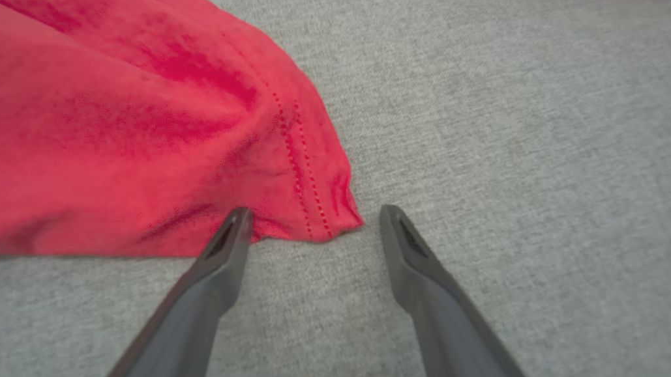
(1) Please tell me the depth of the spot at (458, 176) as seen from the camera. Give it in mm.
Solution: 110 millimetres
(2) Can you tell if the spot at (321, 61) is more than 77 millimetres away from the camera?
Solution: yes
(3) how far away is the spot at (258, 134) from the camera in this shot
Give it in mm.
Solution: 96 millimetres
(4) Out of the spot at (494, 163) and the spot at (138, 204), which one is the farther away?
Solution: the spot at (494, 163)
